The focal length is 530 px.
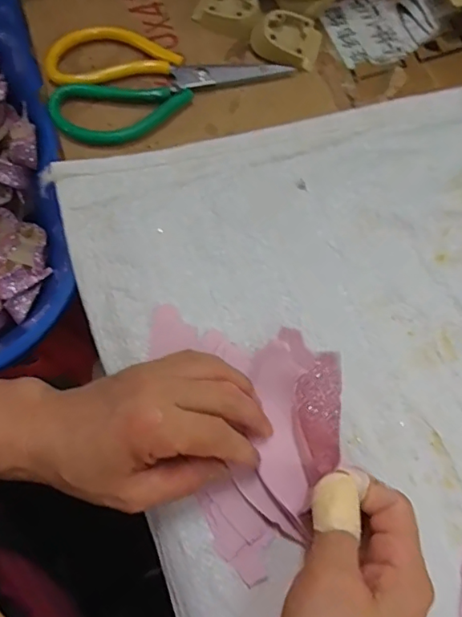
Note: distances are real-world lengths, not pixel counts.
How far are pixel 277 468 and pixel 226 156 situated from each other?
22.8cm

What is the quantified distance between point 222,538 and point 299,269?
18.6cm

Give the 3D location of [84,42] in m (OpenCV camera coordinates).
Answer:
(-0.118, -0.215, 0.411)

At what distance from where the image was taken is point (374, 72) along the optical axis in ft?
1.419

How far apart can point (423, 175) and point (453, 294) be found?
96 millimetres

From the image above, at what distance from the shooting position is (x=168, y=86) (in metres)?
0.412

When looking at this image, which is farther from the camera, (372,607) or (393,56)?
(393,56)

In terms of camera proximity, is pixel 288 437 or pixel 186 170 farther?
pixel 186 170

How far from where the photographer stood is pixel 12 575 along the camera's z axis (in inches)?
12.80

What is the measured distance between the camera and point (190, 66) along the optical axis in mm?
411

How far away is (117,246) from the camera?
38.2cm

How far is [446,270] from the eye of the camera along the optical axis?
0.396 m

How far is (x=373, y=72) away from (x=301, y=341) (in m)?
0.245

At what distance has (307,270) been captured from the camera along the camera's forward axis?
391 millimetres

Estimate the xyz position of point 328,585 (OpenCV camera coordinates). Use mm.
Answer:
(43, 123, 248)

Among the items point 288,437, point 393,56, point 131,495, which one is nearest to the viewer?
point 131,495

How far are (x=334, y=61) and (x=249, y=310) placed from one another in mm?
228

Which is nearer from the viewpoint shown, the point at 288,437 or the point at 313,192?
the point at 288,437

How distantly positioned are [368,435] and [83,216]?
0.816 ft

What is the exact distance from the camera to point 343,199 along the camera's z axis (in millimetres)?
408

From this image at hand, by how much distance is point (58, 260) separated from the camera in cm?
50.2

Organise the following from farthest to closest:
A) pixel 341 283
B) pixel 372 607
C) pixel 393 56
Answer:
pixel 393 56 > pixel 341 283 > pixel 372 607

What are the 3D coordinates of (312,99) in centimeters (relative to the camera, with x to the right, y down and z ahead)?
(6.6, -17.1, 42.4)
